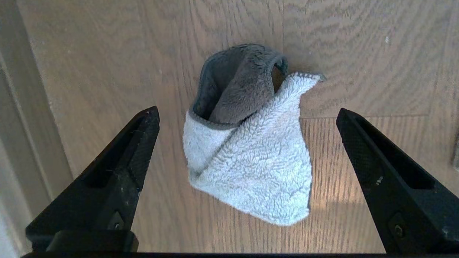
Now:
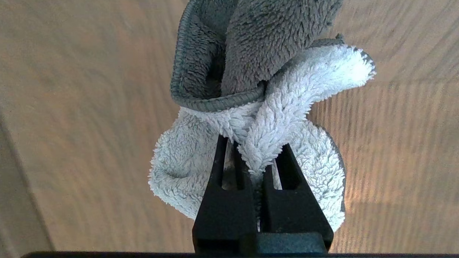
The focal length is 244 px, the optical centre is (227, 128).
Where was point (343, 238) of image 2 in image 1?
[321, 229]
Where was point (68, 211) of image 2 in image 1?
hidden
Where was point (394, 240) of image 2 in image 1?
[359, 231]
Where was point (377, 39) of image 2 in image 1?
[341, 87]
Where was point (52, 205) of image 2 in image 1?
hidden
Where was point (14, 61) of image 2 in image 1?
[73, 94]
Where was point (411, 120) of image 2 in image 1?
hidden
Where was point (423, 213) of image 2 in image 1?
hidden
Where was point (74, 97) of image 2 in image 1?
[117, 121]
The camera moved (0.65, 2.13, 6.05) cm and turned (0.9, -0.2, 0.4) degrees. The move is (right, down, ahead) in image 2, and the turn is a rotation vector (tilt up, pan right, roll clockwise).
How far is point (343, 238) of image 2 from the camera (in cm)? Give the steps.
Match in image 1: (321, 229)
Lens distortion: small
Without the rotation = (321, 229) rotated by (-0.9, 0.2, -0.4) degrees = (323, 233)
Parallax in x = 323 − 343 = -20 px
Pixels from centre = 323 − 227 = 96 px
Depth = (focal length × move right − pixels from centre × move ahead) / parallax = (244 × 0.65 − 96 × 6.05) / (-20) = (158.6 − 580.8) / (-20) = -422.2 / (-20) = 21.1 cm
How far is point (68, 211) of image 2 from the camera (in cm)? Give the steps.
Match in image 1: hidden, so can't triangulate
Estimated depth ≈ 22.7 cm
